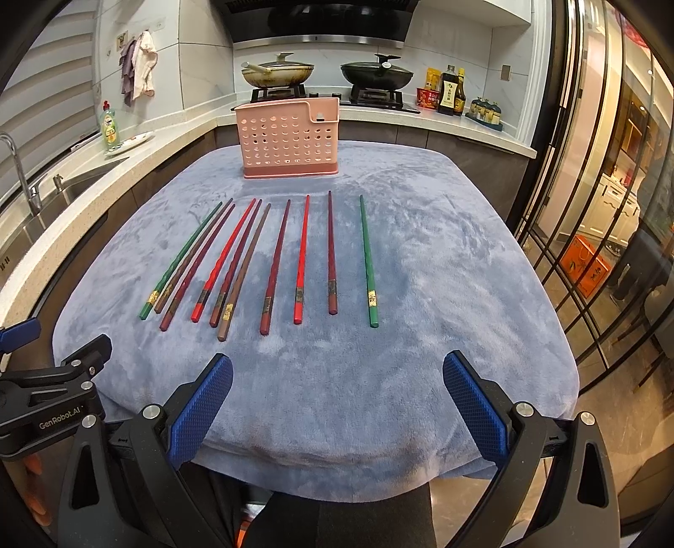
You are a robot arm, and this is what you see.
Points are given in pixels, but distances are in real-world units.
The straight-line distance between point (303, 471) and point (531, 314) is 28.4 centimetres.
Seen from the camera, point (310, 76) lies further off than point (488, 387) by about 100.5 centimetres.
The distance from the camera to point (397, 290) comes out to 26.2 centimetres.
